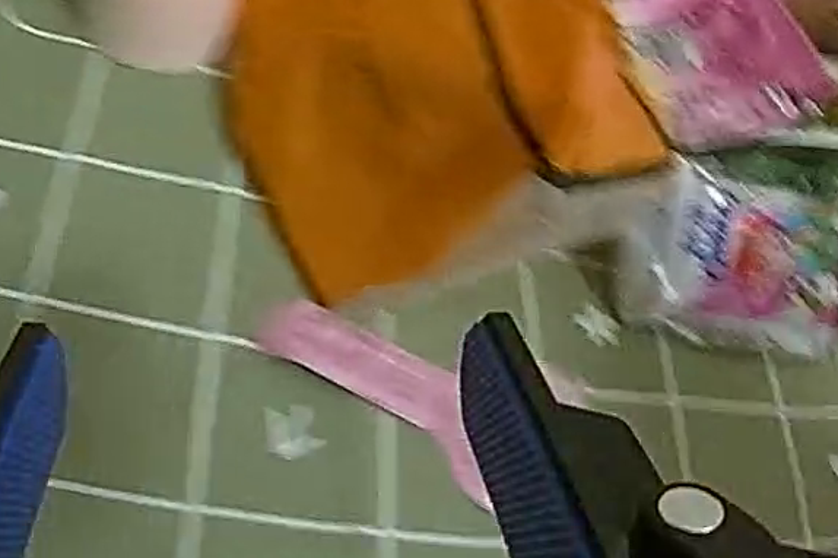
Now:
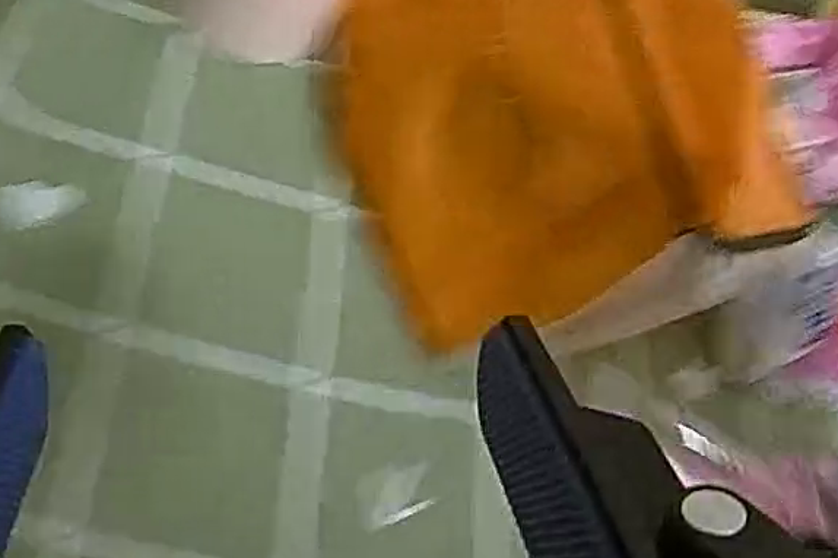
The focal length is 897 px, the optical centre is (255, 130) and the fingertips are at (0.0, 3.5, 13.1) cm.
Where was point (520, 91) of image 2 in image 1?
[383, 69]
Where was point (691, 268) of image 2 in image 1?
[543, 207]
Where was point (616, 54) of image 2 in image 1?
[475, 28]
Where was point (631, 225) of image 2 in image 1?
[486, 176]
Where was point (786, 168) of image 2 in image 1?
[650, 115]
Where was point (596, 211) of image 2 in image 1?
[454, 166]
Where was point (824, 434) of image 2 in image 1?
[745, 374]
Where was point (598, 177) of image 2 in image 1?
[451, 136]
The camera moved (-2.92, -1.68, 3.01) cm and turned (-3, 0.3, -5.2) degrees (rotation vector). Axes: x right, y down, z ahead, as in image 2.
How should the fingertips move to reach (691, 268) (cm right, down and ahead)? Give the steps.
In image 1: (543, 207)
Lens distortion: too large to triangulate
Estimated depth ~ 18.2 cm
Right of the camera ~ 9.7 cm
Down from the camera ~ 3.1 cm
Offset = (right, down, depth) - fingertips = (9.7, 3.1, 18.2) - (0.0, 3.5, 13.1) = (9.7, -0.4, 5.1) cm
Would closing now pinch that exact spot? no
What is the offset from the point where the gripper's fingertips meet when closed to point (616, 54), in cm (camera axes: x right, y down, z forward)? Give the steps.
In image 1: (475, 28)
Lens distortion: too large to triangulate
Estimated depth ~ 20.4 cm
Right of the camera ~ 8.7 cm
Down from the camera ~ -1.8 cm
Offset = (right, down, depth) - fingertips = (8.7, -1.8, 20.4) - (0.0, 3.5, 13.1) = (8.7, -5.3, 7.3) cm
Would closing now pinch that exact spot? no
